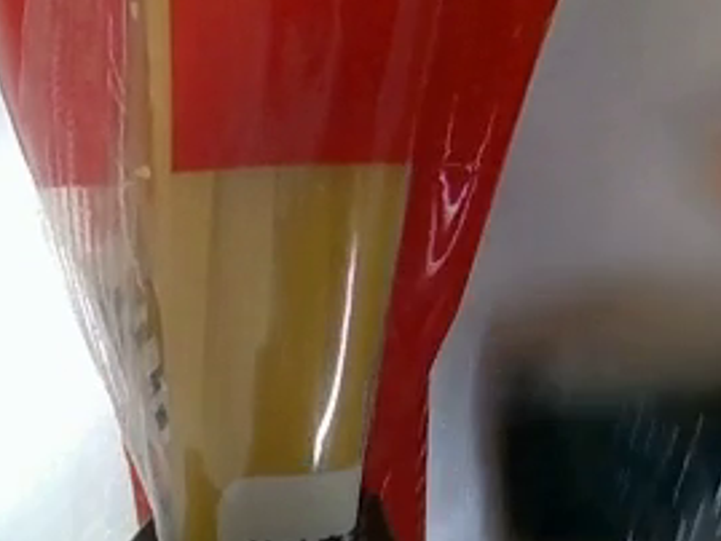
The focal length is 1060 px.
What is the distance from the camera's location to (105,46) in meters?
0.099

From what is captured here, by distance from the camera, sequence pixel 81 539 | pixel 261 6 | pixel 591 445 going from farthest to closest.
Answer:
pixel 81 539
pixel 591 445
pixel 261 6

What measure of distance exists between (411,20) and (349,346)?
0.030 m

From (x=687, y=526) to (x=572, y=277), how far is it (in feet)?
0.138

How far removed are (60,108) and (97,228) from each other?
1.3 centimetres

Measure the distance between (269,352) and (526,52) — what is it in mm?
40

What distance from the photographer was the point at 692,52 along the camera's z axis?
16.2 centimetres

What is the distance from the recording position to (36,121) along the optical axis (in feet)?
0.350

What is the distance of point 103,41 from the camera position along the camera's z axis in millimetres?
99

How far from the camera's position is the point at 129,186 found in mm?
98

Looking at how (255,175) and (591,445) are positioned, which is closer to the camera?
(255,175)

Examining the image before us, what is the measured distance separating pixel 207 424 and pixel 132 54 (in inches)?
1.35

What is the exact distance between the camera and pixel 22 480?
16.9cm

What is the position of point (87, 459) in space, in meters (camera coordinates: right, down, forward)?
(-0.045, 0.031, 0.169)

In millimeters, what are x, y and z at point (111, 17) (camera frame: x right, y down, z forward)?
(-23, -23, 99)

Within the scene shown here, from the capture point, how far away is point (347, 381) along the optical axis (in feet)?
0.321

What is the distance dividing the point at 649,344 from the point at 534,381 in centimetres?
2.0

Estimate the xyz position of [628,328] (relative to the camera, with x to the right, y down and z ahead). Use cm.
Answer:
(4.2, 0.9, 16.9)

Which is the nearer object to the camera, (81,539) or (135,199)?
(135,199)

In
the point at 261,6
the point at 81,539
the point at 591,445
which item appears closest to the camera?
the point at 261,6

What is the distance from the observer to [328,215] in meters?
0.095

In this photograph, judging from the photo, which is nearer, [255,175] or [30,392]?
[255,175]

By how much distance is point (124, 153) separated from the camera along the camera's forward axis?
9.8 centimetres
